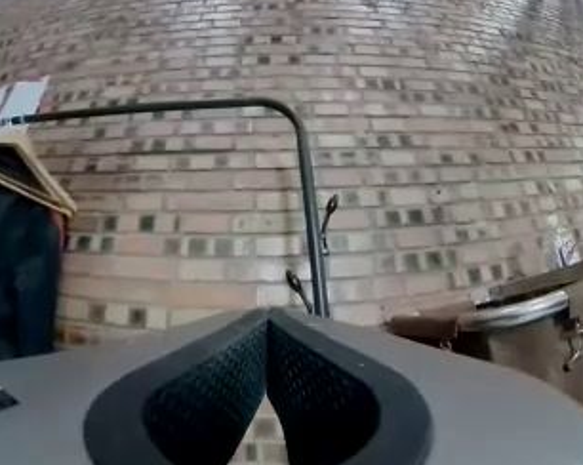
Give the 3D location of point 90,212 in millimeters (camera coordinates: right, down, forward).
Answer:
(-592, -36, 751)

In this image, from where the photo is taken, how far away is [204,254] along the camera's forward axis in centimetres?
74.6

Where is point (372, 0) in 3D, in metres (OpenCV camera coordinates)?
(0.426, -1.114, 1.109)

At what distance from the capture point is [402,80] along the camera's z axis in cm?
95.6

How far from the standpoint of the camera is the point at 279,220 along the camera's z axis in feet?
2.574

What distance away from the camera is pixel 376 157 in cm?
85.7

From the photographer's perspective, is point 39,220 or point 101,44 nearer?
point 39,220

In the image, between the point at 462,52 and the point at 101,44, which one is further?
the point at 462,52

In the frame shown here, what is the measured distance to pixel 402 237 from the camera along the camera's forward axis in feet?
2.599

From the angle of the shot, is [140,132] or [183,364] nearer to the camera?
[183,364]

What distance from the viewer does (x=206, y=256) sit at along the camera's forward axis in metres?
0.746

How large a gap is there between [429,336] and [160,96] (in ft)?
3.362

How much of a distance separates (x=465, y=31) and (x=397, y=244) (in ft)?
3.935

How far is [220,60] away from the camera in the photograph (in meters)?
0.934

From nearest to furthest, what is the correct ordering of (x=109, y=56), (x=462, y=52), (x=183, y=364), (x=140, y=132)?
1. (x=183, y=364)
2. (x=140, y=132)
3. (x=109, y=56)
4. (x=462, y=52)

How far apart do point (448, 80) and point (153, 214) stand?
3.884ft

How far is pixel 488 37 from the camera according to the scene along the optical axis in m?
1.101

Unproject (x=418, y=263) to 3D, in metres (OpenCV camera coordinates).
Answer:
(0.344, 0.094, 0.775)

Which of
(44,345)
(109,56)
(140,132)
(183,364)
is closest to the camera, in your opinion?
(183,364)

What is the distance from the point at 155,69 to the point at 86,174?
47.8 cm

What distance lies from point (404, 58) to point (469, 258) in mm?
808

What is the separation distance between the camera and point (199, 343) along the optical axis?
9.2cm

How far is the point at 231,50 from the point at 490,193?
107.1cm
